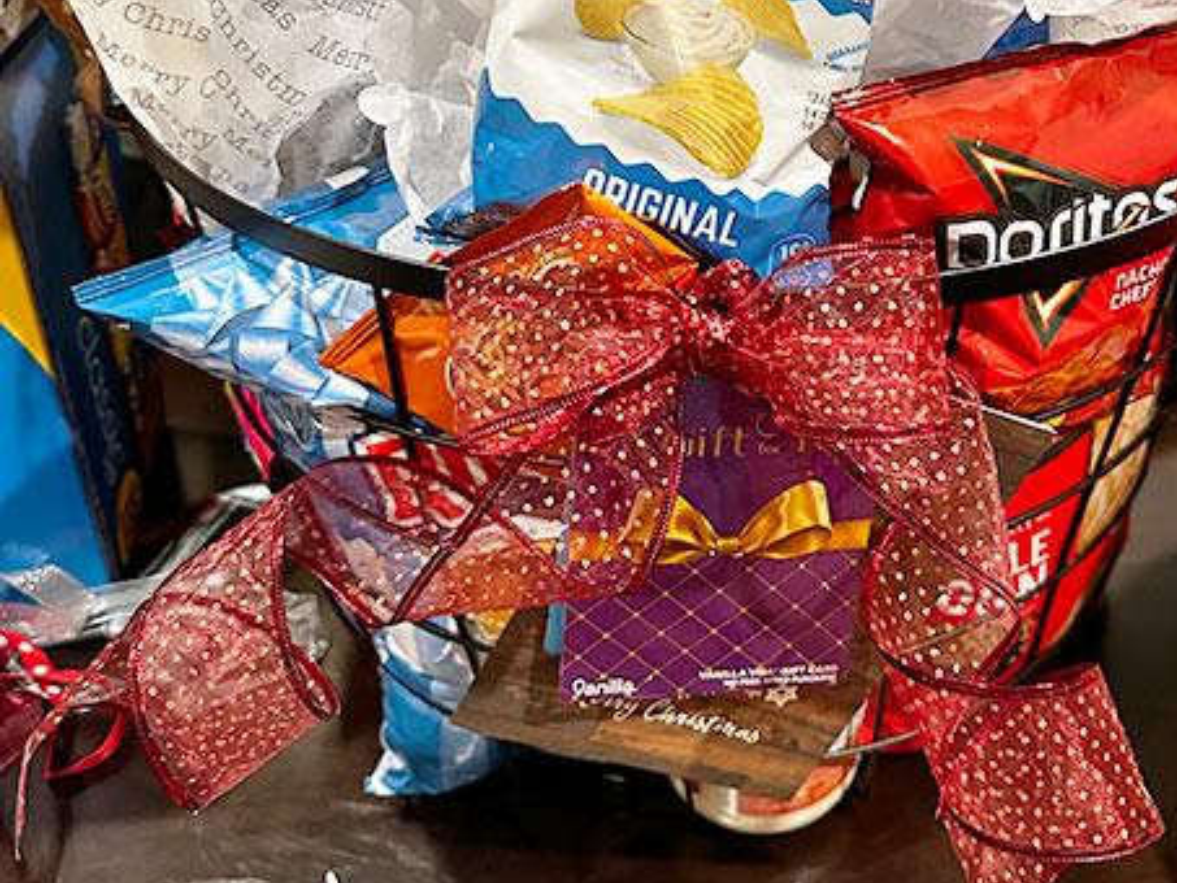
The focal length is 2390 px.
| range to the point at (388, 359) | 85 cm |
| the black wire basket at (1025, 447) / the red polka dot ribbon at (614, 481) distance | 16 cm |
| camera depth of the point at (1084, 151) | 84 cm |
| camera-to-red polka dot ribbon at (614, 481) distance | 81 cm |
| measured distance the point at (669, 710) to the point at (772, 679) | 5 cm |
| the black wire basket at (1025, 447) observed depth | 87 cm |
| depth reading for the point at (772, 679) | 87 cm |
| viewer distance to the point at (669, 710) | 89 cm |
